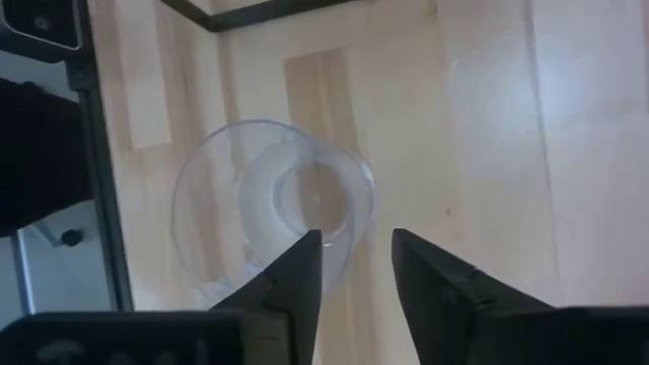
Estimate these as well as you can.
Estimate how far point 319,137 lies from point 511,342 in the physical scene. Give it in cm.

15.7 cm.

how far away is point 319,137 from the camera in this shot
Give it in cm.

19.4 cm.

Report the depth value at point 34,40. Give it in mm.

195 mm.

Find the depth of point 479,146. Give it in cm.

17.1 cm.

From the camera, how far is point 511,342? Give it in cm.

4.9 cm.

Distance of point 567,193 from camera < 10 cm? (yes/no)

No.

